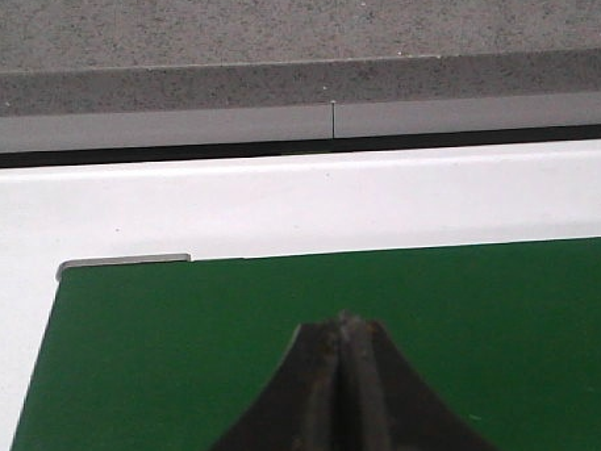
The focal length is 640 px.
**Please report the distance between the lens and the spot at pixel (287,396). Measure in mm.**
90mm.

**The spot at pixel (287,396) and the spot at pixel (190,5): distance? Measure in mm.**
507mm.

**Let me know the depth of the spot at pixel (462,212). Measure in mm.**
499mm.

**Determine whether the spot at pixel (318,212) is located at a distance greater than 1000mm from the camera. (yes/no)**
No.

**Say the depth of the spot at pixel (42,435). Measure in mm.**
328mm.

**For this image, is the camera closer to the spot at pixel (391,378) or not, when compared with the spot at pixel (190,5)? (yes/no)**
Yes.

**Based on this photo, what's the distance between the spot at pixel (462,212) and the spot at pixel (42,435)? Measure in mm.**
326mm.

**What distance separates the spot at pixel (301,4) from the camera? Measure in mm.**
538mm.

